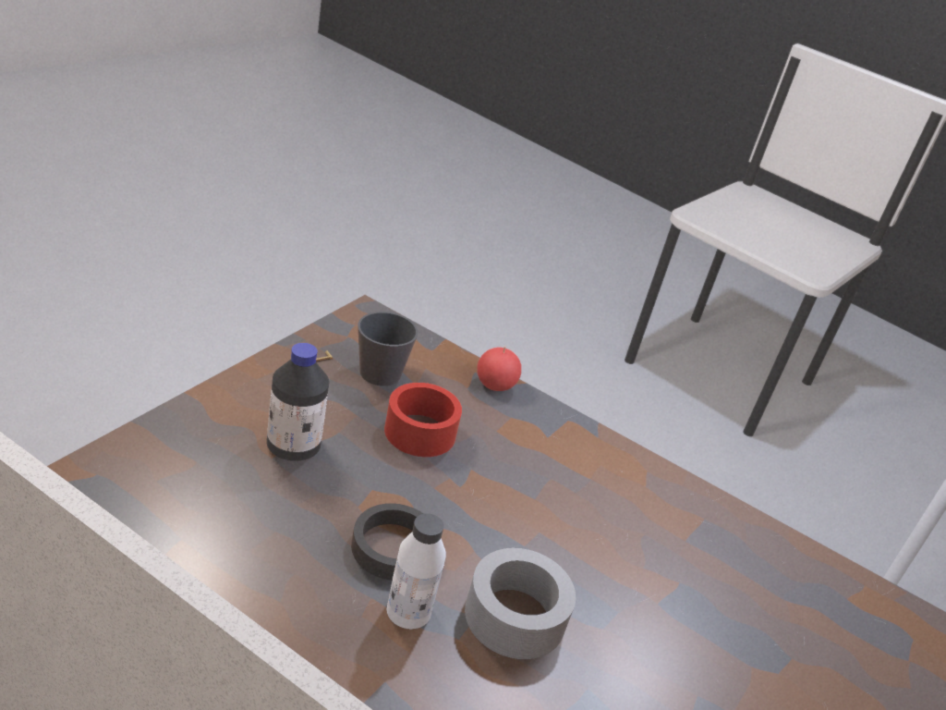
**Looking at this photo, what's the depth of the bottle located at (418, 573)? Reply in plain English.**
0.97 m or so.

**How far does pixel (377, 290) lie from the point of view of this shot? Reply in plain English.**
About 2.73 m from the camera.

**Tell me the distance from the viewpoint to pixel (500, 358). Reply in plain English.**
1.36 m or so.

**Who's farther from the camera here, pixel (135, 385) or the cup located at (384, 357)? Reply in plain English.**
The more distant is pixel (135, 385).

**Which has more distance from the camera: pixel (527, 654) or pixel (667, 165)? Reply in plain English.**
Pixel (667, 165) is deeper.

**I'd like the distance from the camera to pixel (685, 574). Reply in plain English.**
Roughly 1.17 m from the viewpoint.

